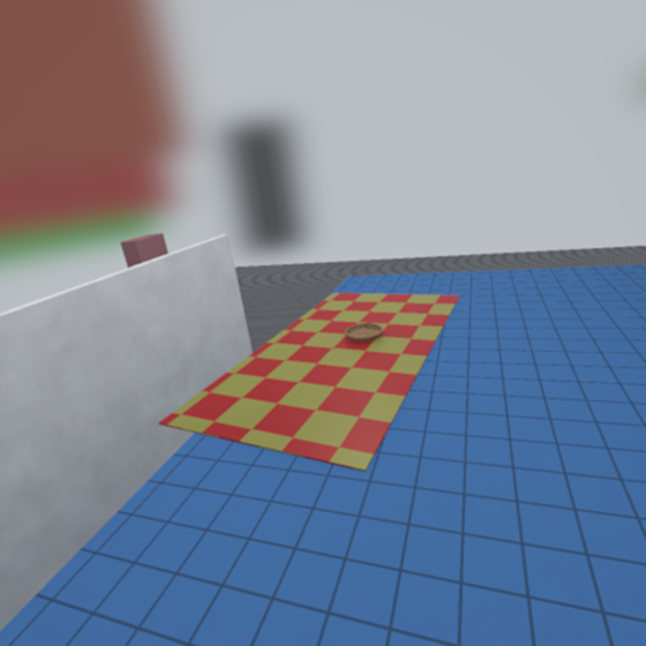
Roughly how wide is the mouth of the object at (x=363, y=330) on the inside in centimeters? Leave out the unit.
6.1
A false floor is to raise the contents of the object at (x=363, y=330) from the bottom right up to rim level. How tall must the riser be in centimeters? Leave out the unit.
0.8
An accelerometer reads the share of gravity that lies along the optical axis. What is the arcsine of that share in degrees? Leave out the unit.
21
